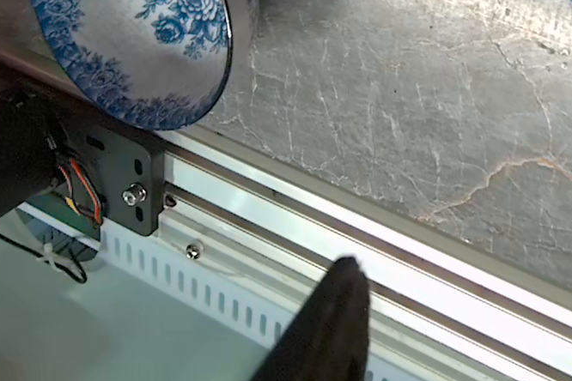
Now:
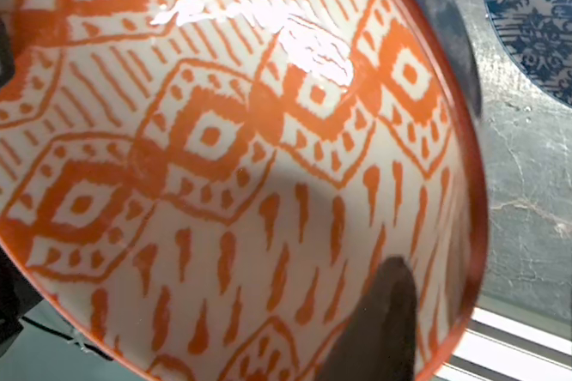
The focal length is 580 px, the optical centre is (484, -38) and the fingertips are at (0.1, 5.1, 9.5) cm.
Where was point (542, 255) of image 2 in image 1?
[565, 222]
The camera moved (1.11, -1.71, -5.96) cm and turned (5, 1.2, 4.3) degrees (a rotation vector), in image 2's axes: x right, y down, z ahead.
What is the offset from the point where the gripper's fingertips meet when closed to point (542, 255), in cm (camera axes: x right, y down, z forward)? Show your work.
Same point in image 1: (565, 222)
Lens distortion: small
Corrected for the turn = (565, 222) rotated by (-5, -1.2, -4.3) degrees = (578, 278)
Shift in x = 578 - 542 = 36 px
Pixels from centre = 578 - 484 = 94 px
Depth = (focal length * move right - pixels from centre * move ahead) / shift = (580 * 1.11 - 94 * (-5.96)) / 36 = (643.8 - (-560.24)) / 36 = 1204.04 / 36 = 33.4 cm
Right of the camera: about 3.3 cm
Down from the camera: about 15.7 cm
From the fingertips = (right, down, depth) - fingertips = (3.3, 15.7, 33.4) - (0.1, 5.1, 9.5) = (3.2, 10.6, 23.9) cm
Is that point where the fingertips would close? no
